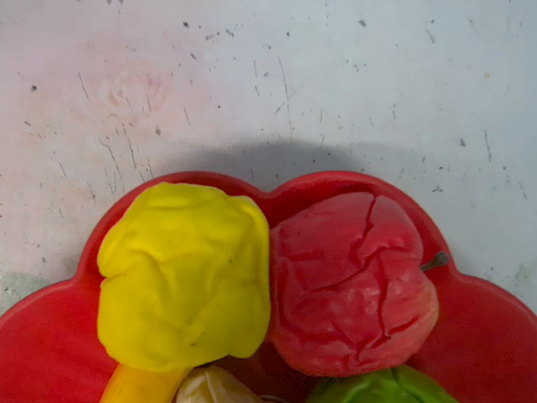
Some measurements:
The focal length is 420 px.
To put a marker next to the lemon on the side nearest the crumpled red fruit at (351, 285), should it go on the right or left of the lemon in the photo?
right
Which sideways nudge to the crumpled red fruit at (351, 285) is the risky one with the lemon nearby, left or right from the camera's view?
left
